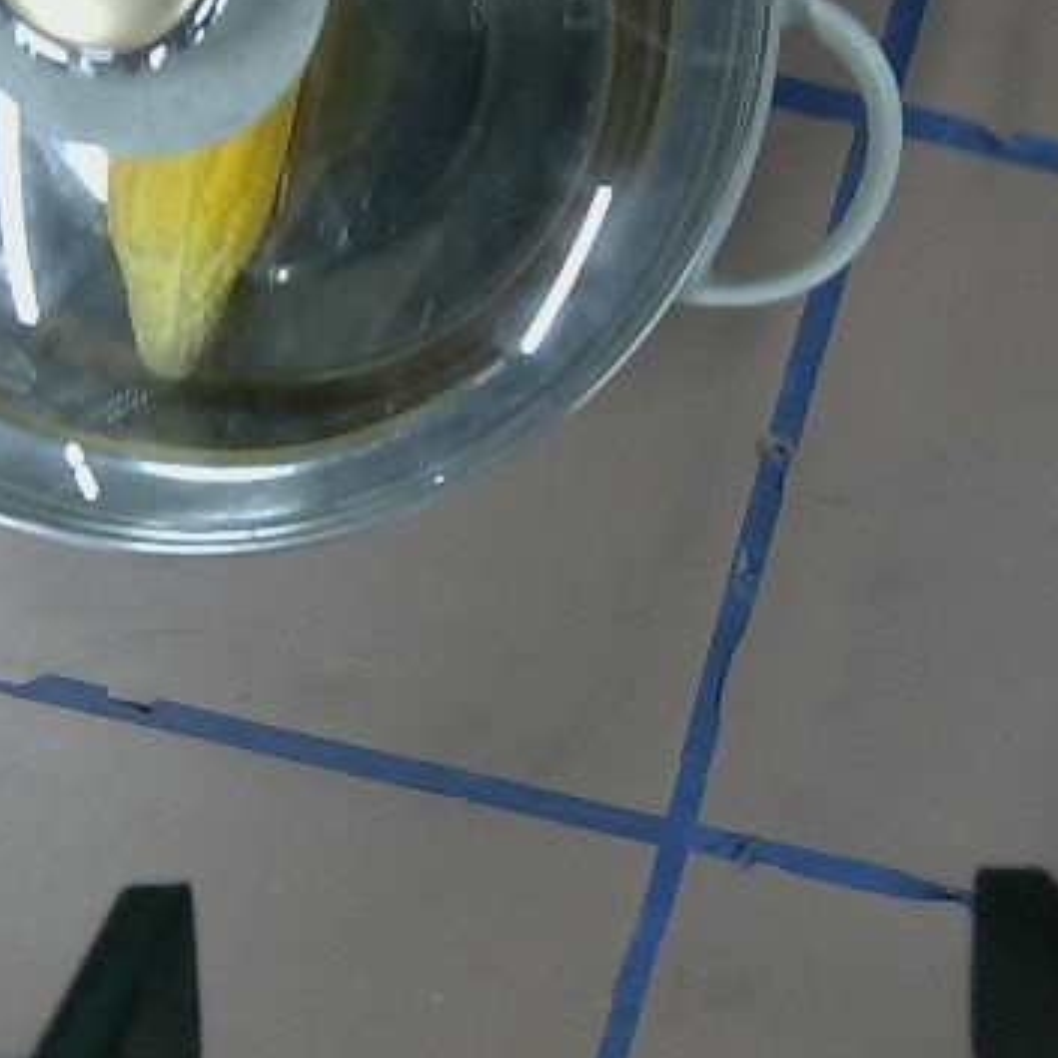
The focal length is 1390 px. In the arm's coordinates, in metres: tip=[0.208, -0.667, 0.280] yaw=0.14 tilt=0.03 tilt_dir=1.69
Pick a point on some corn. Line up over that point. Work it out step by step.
Corn: at (190, 211)
Spot straight below the gripper: (514, 521)
Error right in the image ≈ -0.080 m
Error up in the image ≈ 0.093 m
Image right, in the arm's axes = (cos(yaw), sin(yaw)) = (cos(0.14), sin(0.14)) = (0.990, 0.140)
Image up, in the arm's axes = (-sin(yaw), cos(yaw)) = (-0.140, 0.990)
Move = error right × image right + error up × image up = -0.080 × (0.990, 0.140) + 0.093 × (-0.140, 0.990) = (-0.092, 0.081) m
Target = tip + move = (0.208, -0.667) + (-0.092, 0.081) = (0.116, -0.586) m
Length of the move = √((-0.092)² + 0.081²) = 0.123 m
Lined up to begin with (within 0.02 m)? 0.123 ≥ 0.02, so no
